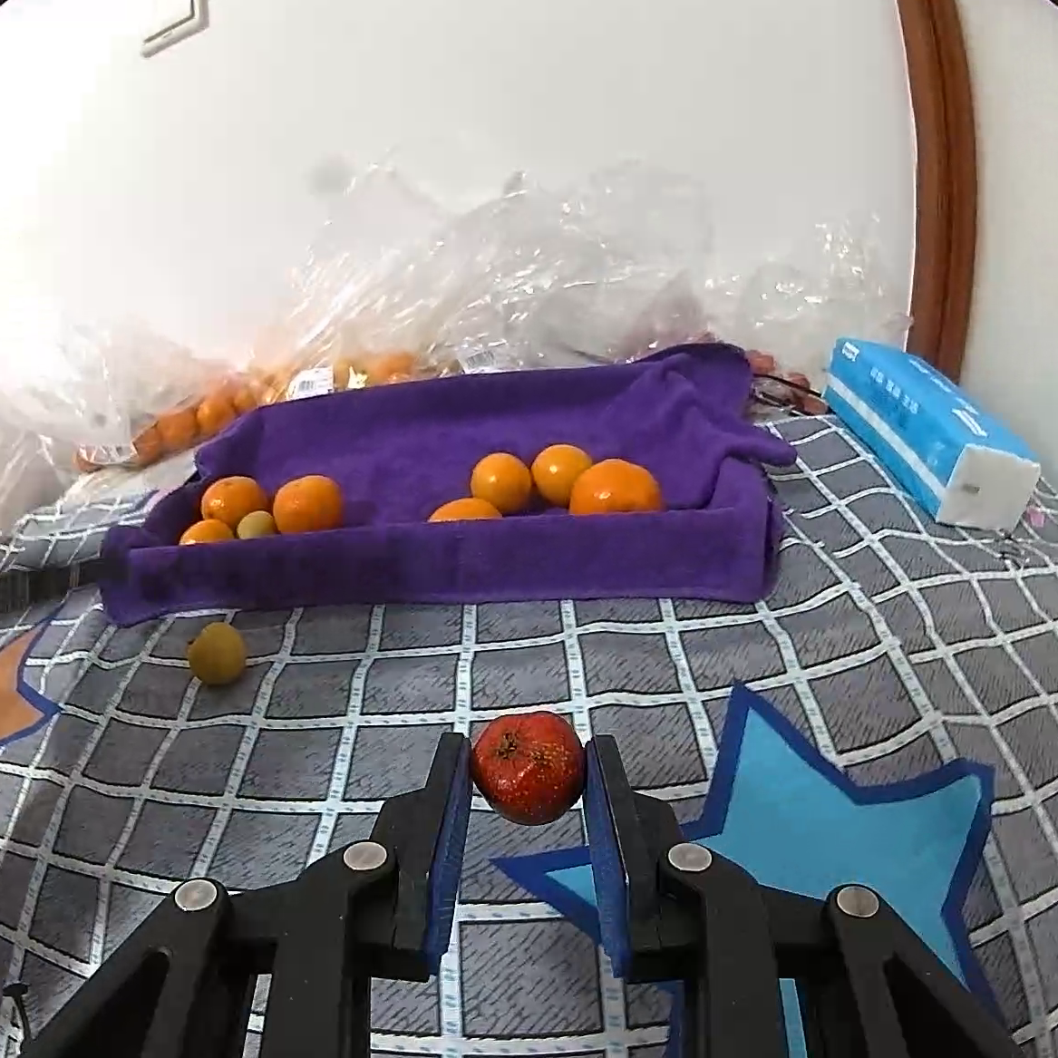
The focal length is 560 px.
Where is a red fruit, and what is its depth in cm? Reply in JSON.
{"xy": [529, 779], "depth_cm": 10.4}
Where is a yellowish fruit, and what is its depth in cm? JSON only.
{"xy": [216, 652], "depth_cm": 21.2}
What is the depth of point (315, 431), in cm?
38.8
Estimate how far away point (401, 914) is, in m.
0.067
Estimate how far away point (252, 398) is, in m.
0.478
